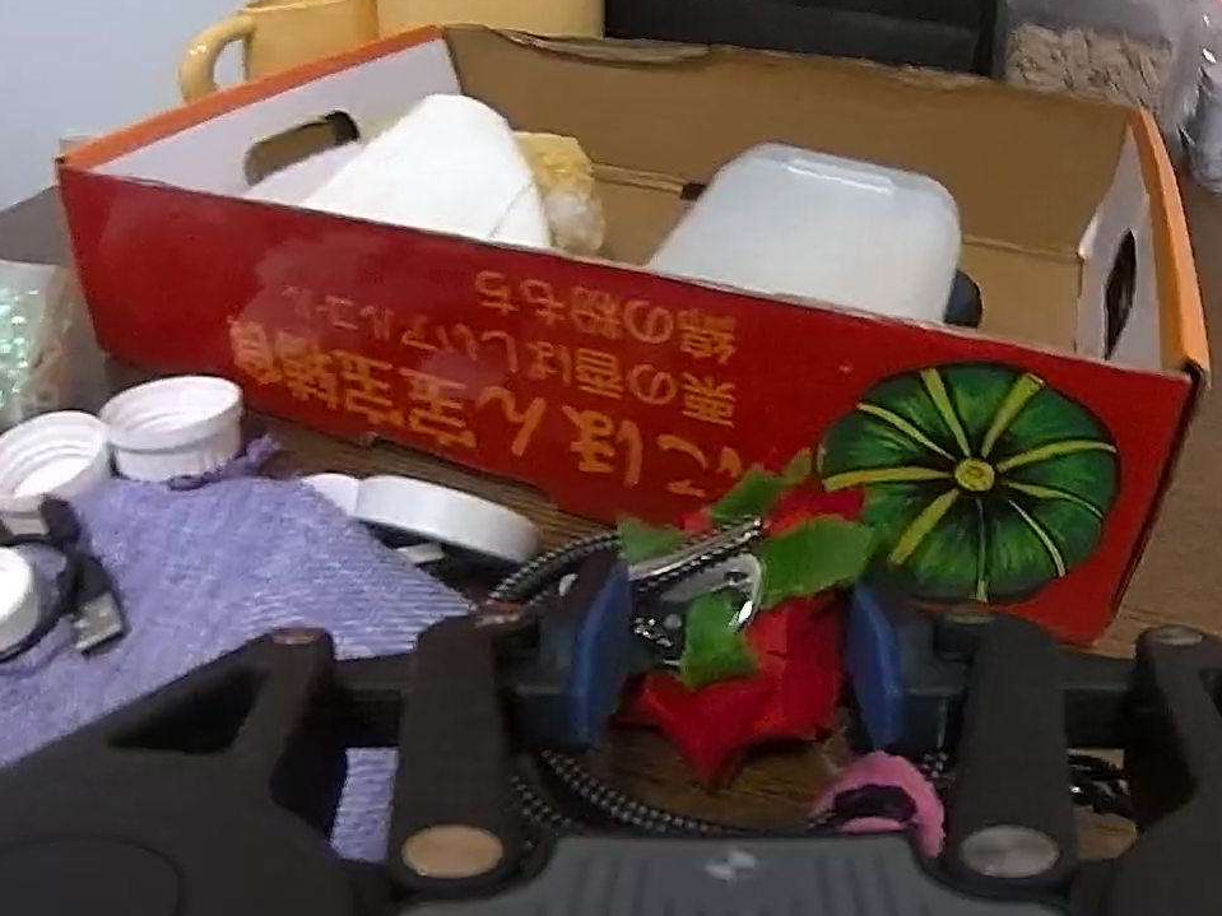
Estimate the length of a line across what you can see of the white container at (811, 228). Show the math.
Actual size ≈ 6.5 cm
Edge pixels: (694, 204), (961, 257)
Size in the image = √((961 − 694)² + (257 − 204)²) = 272 px
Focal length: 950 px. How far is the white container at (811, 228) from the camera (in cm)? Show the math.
Distance from the camera = focal length × actual size ÷ size in the image = 950 × 6.5 ÷ 272 = 22.7 cm
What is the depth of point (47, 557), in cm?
17.8
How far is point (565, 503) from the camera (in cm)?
22.2
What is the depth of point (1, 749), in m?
0.135
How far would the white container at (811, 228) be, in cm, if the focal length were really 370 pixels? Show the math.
Distance from the camera = focal length × actual size ÷ size in the image = 370 × 6.5 ÷ 272 = 8.8 cm
